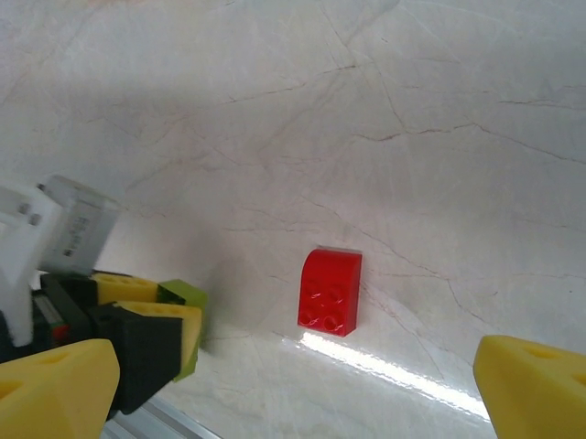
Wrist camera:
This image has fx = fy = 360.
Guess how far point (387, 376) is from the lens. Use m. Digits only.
0.21
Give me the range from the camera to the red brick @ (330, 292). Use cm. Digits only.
21
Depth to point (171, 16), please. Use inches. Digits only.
12
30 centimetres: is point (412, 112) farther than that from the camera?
nope
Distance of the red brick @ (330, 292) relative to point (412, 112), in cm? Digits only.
12
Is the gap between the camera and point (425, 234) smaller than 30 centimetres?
yep
